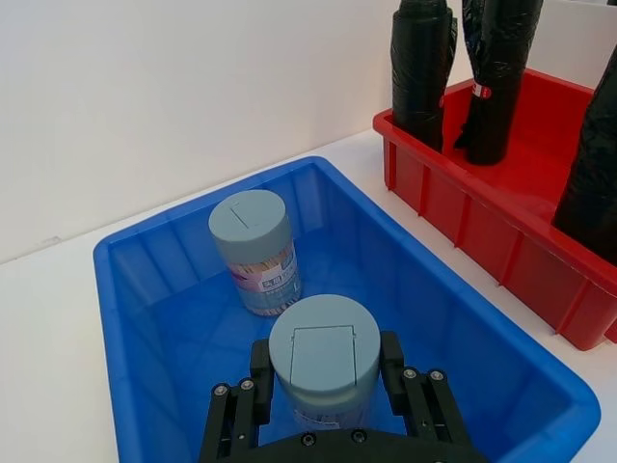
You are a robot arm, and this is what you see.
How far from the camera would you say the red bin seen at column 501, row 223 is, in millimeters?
about 250 millimetres
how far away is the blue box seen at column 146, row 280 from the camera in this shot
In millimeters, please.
about 280 millimetres
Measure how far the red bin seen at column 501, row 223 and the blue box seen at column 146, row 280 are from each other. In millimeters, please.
about 253 millimetres
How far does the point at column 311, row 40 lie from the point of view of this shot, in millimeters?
about 376 millimetres
